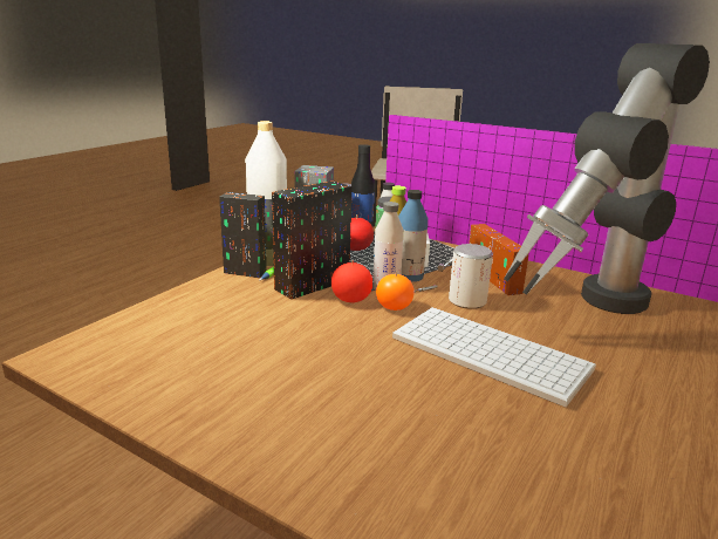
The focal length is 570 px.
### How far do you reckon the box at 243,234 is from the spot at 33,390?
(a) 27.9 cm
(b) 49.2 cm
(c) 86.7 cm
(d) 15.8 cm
b

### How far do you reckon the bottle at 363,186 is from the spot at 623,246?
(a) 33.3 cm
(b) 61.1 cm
b

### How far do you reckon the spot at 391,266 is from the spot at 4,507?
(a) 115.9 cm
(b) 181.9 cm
a

